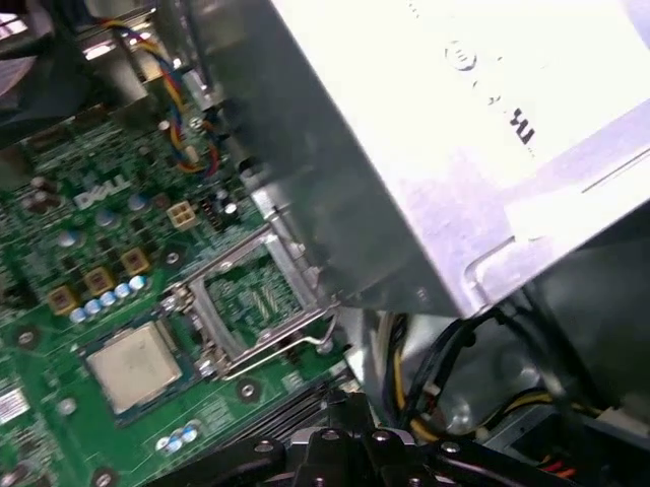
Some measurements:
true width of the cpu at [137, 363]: 3 centimetres
